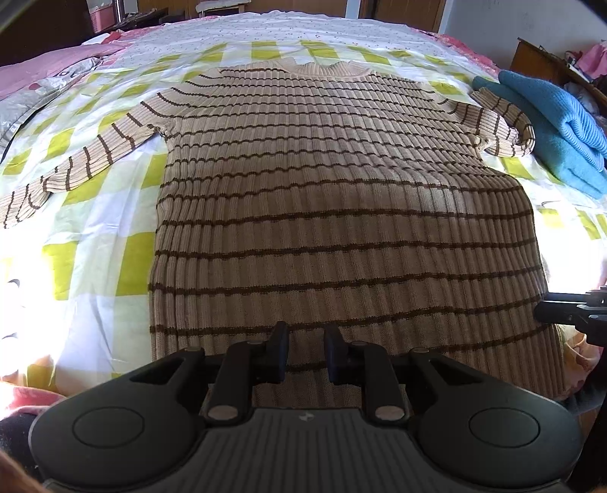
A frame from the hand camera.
(1) Any idea how far the spot at pixel <477, 161> is from the spot at pixel <468, 162>, in inches? Answer in a sentence.
Solution: I get 0.7 inches.
(2) Can you tell me whether the spot at pixel <477, 161> or the spot at pixel <438, 244> is closer to the camera? Tell me briefly.
Solution: Looks like the spot at pixel <438, 244>.
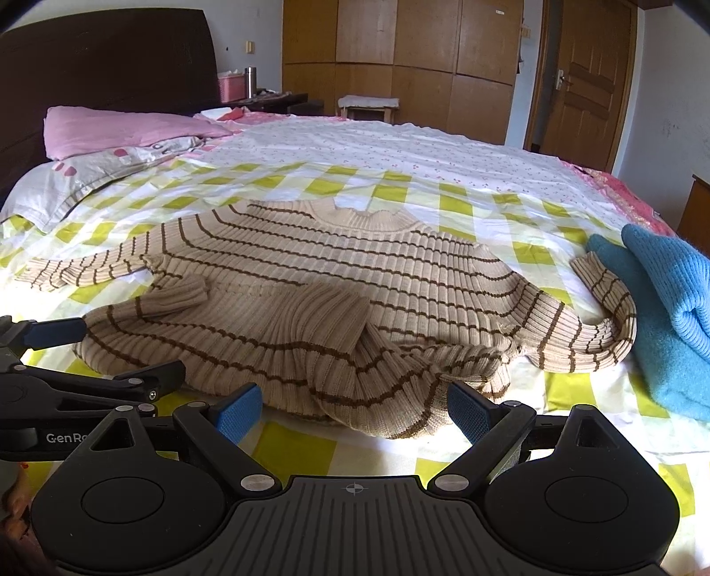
(3) Any idea how far the spot at pixel <307, 140> is from the spot at pixel <378, 130>, in inches? Answer in a sentence.
Solution: I get 12.3 inches.
(4) Can you tell me whether the spot at pixel <450, 38> or the spot at pixel <307, 140> is closer to the camera? Tell me briefly.
Solution: Looks like the spot at pixel <307, 140>.
